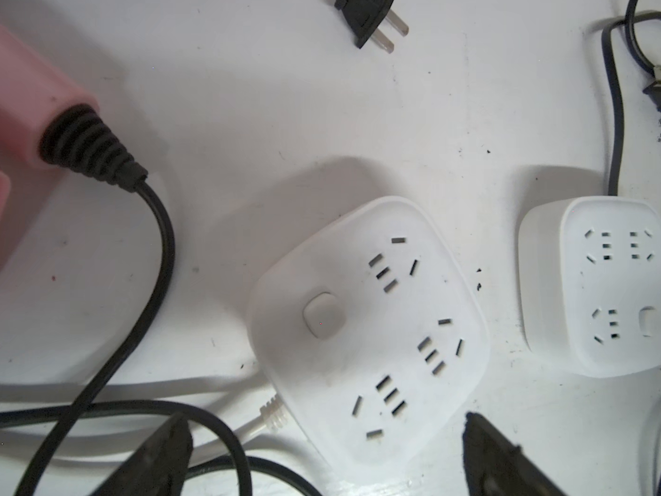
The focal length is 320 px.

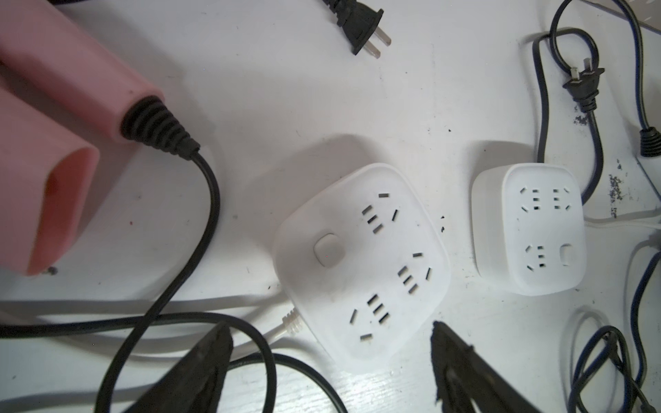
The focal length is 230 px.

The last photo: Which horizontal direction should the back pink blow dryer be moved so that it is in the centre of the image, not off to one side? Right.
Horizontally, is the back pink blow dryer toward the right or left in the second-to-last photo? Left.
